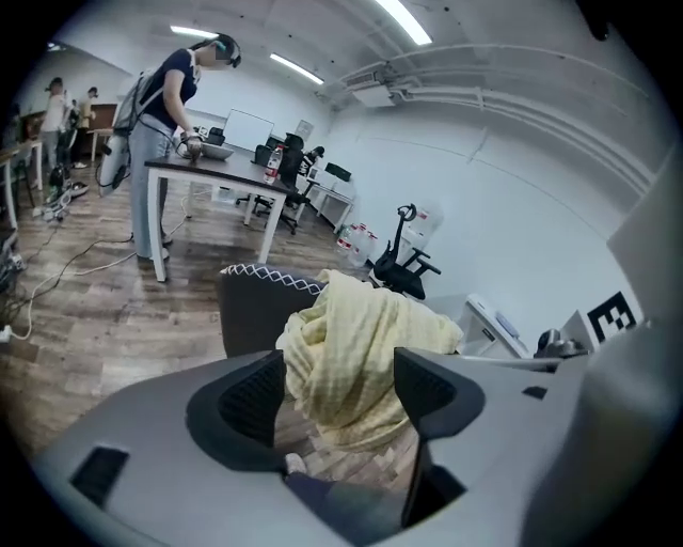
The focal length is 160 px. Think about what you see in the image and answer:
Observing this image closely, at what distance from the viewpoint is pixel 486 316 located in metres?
0.76

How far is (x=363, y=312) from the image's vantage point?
121 mm

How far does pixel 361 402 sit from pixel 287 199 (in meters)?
2.15

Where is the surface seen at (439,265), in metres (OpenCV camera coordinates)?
(1.190, -0.093, 1.794)

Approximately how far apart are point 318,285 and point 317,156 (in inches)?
144.83

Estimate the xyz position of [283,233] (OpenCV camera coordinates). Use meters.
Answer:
(-0.777, -0.529, 2.048)

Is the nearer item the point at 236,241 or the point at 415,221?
the point at 236,241

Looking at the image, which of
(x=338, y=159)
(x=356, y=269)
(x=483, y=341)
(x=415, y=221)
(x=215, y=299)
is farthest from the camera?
(x=338, y=159)

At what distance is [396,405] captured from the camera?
104mm

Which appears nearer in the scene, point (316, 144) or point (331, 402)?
point (331, 402)

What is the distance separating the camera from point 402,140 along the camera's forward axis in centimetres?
215.5

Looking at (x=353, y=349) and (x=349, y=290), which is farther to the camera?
(x=349, y=290)

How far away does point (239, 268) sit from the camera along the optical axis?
0.13 m

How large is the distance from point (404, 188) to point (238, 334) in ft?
8.57

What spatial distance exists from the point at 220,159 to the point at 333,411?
1.56 meters

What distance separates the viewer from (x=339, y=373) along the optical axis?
4.03 inches

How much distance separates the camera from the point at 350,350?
0.11 metres

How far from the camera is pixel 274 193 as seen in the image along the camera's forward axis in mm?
825

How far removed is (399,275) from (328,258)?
1.01 metres

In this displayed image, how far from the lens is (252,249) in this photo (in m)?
1.48

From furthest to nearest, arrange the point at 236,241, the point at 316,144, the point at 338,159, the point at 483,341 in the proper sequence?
the point at 316,144
the point at 338,159
the point at 236,241
the point at 483,341

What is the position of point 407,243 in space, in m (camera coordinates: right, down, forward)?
(0.794, -0.365, 1.858)

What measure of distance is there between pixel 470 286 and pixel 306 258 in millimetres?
1895
